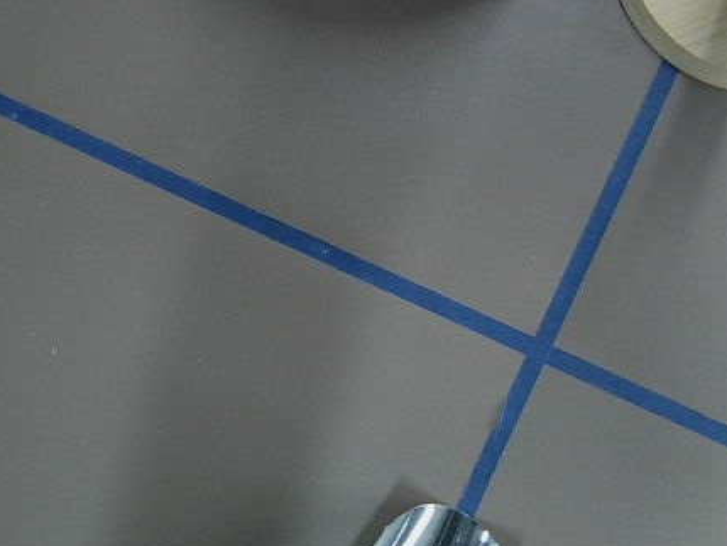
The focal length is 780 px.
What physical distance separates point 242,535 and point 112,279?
0.14 meters

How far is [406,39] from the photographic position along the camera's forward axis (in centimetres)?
38.9

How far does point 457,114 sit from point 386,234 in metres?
0.07

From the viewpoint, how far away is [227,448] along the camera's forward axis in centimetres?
39.2

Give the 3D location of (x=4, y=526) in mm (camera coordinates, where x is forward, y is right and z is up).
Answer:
(396, -176, -125)

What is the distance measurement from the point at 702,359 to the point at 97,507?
1.012 feet

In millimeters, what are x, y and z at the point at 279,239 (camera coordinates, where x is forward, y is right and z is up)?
(391, -41, 17)

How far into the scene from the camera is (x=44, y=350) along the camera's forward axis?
395mm

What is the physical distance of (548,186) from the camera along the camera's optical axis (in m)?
0.39

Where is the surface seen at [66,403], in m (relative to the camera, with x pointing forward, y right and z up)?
(0.395, -0.146, -0.064)

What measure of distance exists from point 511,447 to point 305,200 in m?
0.16

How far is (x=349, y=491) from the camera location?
0.39m

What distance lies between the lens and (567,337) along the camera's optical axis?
386mm

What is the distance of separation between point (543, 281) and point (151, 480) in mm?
218

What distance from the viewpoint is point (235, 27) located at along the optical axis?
392mm

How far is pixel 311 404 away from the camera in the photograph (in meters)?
0.39

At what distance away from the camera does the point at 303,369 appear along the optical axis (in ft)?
1.28

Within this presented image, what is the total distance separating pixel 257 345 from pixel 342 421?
0.06 m
